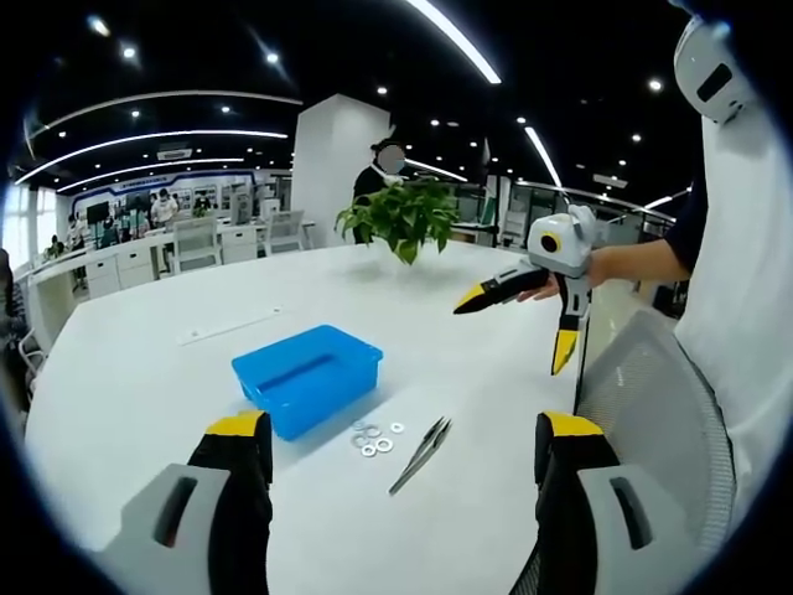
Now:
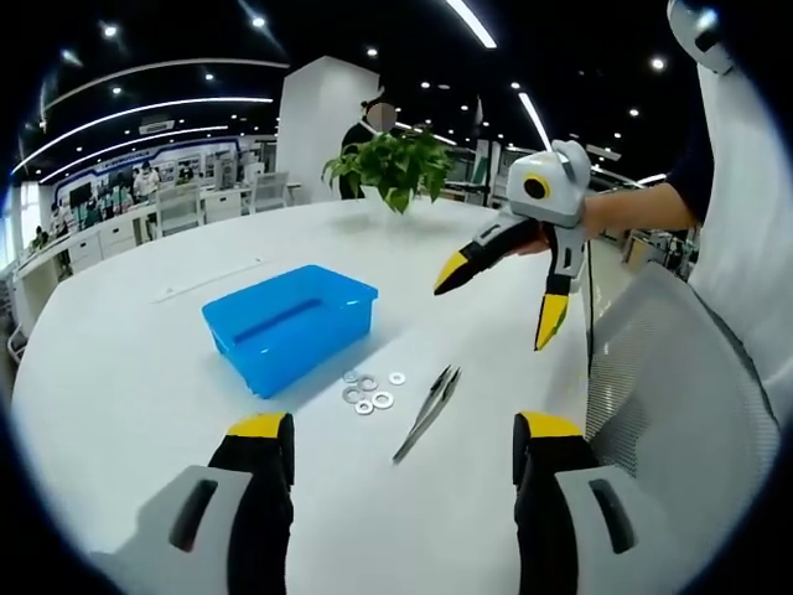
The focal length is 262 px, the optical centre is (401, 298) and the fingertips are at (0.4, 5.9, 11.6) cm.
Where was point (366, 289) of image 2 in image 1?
[373, 351]
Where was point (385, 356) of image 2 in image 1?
[388, 408]
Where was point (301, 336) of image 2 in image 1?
[318, 394]
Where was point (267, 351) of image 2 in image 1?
[290, 406]
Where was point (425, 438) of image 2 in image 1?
[419, 475]
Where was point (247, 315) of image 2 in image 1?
[270, 368]
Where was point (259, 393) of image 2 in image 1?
[283, 436]
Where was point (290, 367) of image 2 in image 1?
[308, 417]
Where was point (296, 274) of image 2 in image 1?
[312, 333]
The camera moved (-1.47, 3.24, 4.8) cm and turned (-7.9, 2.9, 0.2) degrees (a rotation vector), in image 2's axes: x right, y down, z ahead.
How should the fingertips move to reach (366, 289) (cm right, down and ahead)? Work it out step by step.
Match in image 1: (373, 351)
Lens distortion: small
With the camera's turn undone = (373, 351) rotated by (7.9, -2.9, -0.2) degrees = (360, 315)
Shift in y = 315 - 289 = 26 px
Pixels from centre = 315 - 298 = 17 px
Depth = (focal length × move down - pixels from centre × move ahead) / shift = (262 × 3.24 - 17 × 4.8) / 26 = (848.88 - 81.6) / 26 = 767.28 / 26 = 29.5 cm
Right of the camera ≈ -4.1 cm
Down from the camera ≈ -1.1 cm
Offset = (right, down, depth) - fingertips = (-4.1, -1.1, 29.5) - (0.4, 5.9, 11.6) = (-4.5, -7.0, 17.9) cm
Between the fingers? no
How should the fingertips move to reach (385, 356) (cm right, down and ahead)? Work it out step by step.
Match in image 1: (388, 408)
Lens distortion: too large to triangulate
Depth by eye ≈ 26.9 cm
Right of the camera = (x - centre x) × depth / focal length = (385 - 401) × 26.9 / 262 = -1.6 cm
Down from the camera = (y - centre y) × depth / focal length = (356 - 298) × 26.9 / 262 = 6.0 cm
Offset = (right, down, depth) - fingertips = (-1.6, 6.0, 26.9) - (0.4, 5.9, 11.6) = (-2.0, 0.1, 15.3) cm
Between the fingers? no
